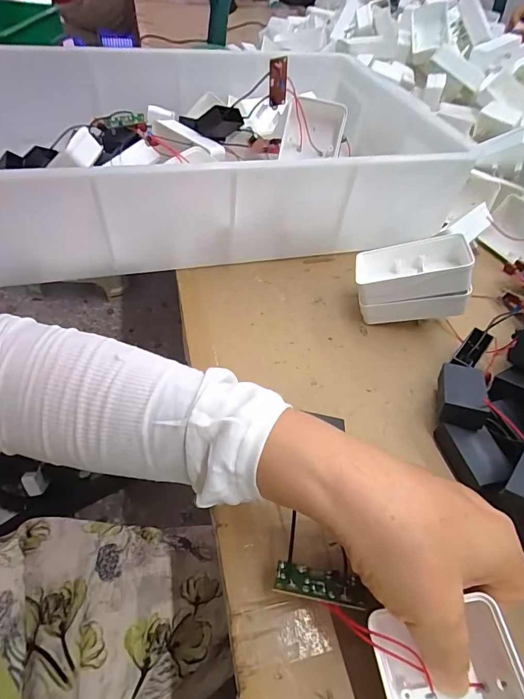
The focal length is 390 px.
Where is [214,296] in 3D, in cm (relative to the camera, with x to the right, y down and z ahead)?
(-4.5, -5.0, 37.1)

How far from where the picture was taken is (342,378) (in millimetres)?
313

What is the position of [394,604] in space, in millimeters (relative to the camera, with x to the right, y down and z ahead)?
(52, 100, 150)

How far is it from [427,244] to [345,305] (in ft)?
0.285

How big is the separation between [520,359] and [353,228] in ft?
0.645

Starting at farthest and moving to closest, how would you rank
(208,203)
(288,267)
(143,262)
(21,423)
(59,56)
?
(59,56)
(288,267)
(143,262)
(208,203)
(21,423)

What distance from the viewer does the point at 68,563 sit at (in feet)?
1.173

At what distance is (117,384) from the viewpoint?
0.630 feet

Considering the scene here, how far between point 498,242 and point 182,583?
50.4cm

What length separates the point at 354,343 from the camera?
0.342 metres

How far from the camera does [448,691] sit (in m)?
0.168

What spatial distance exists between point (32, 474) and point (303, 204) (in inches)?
32.33

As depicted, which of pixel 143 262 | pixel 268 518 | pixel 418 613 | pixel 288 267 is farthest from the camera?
pixel 288 267

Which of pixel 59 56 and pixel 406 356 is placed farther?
pixel 59 56

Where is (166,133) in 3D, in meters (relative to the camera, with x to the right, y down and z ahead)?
(-0.103, -0.232, 0.429)

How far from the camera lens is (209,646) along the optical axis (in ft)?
1.118

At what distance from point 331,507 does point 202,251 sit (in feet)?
0.919

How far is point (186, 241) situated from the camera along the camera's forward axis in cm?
35.6

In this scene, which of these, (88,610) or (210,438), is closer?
(210,438)

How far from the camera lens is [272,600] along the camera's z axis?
205mm

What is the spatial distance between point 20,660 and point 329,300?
1.277 ft

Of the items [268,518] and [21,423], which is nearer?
[21,423]

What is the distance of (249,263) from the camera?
0.405 m
